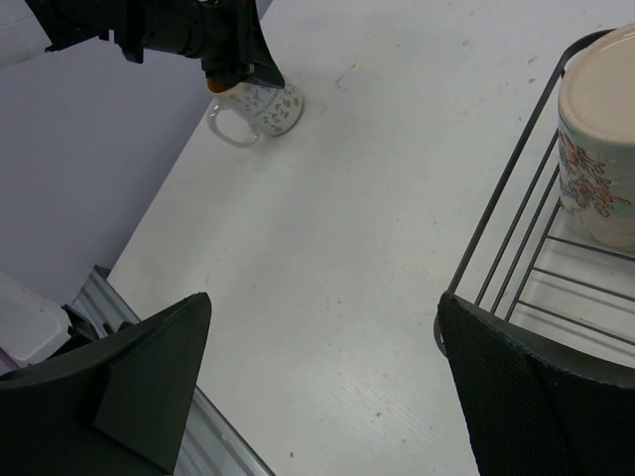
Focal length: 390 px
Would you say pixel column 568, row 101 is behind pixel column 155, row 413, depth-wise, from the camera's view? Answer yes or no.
yes

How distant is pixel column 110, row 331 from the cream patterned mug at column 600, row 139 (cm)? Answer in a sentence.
They're about 69.3 centimetres apart.

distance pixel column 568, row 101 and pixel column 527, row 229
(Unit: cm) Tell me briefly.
Just about 16.5 centimetres.

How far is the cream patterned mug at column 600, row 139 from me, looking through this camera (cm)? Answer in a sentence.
The cream patterned mug at column 600, row 139 sits about 19.4 centimetres away.

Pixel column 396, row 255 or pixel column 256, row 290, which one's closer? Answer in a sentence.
Pixel column 396, row 255 is closer.

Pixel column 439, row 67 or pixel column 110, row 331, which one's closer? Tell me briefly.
Should be pixel column 439, row 67.

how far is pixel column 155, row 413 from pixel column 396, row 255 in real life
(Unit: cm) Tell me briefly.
About 33.9 centimetres, straight-line.

